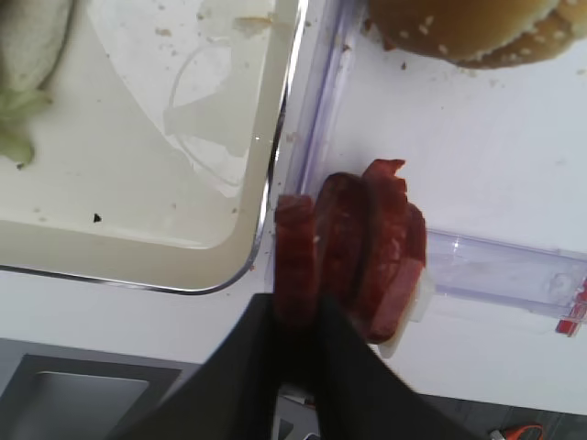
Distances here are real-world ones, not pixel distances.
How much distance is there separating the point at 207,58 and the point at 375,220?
0.097 metres

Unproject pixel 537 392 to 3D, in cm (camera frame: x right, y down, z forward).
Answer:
(14.7, 11.4, 27.4)

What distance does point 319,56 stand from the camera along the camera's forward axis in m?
0.191

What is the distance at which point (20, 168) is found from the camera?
0.199 meters

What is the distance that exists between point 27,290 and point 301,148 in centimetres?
15.3

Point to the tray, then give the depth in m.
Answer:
[138, 211], 0.211 m

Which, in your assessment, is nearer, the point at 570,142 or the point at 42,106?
the point at 42,106

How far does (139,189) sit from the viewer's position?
207 millimetres

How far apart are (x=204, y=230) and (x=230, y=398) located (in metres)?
0.150

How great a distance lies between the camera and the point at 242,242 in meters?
0.216

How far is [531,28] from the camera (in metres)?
0.117

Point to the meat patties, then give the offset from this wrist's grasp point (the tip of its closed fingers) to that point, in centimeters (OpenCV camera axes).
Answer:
(367,242), offset (2.6, -2.0, 4.3)

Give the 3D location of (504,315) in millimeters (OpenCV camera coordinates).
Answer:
(116, 61, 250)

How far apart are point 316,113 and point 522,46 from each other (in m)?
0.093

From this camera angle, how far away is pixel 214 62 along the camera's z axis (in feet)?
0.615

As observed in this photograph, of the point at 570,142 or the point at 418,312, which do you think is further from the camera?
the point at 570,142

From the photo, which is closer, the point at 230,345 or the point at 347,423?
the point at 347,423

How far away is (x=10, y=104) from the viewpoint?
172 mm

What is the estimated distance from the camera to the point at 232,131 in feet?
0.653
